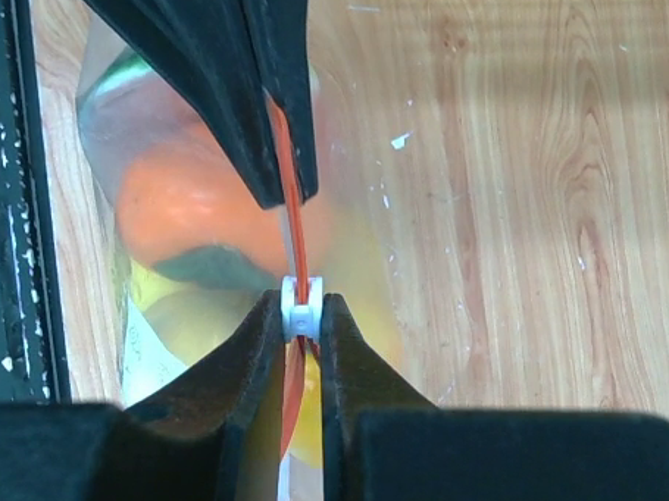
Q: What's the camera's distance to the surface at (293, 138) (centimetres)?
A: around 12.0 cm
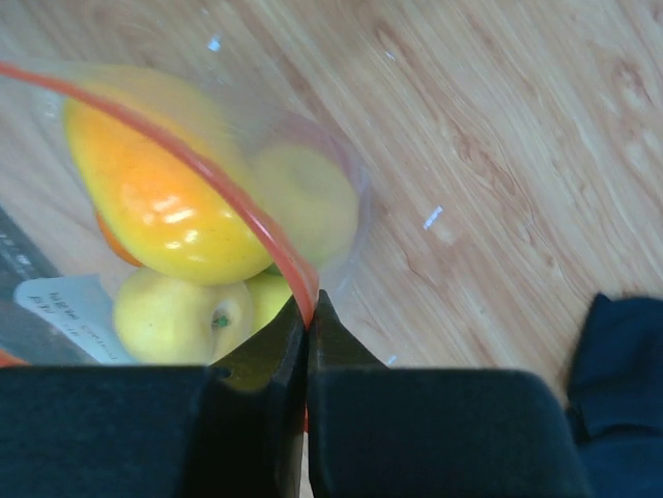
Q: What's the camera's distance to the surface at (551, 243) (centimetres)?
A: around 40.9 cm
